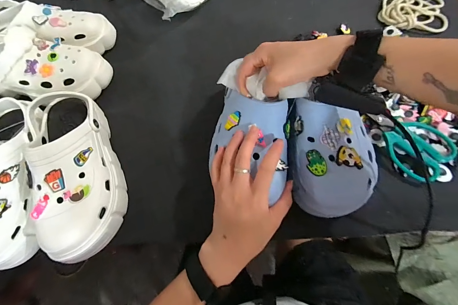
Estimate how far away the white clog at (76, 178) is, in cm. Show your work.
Edges: (67, 91), (84, 261)
True size ≈ 24.8 cm
Size in pixels = sqrt((84 - 67)^2 + (261 - 91)^2) = 171 px
Focal length ≈ 250 px
Depth = focal length * true size / size in pixels = 250 * 24.8 / 171 = 36.3 cm
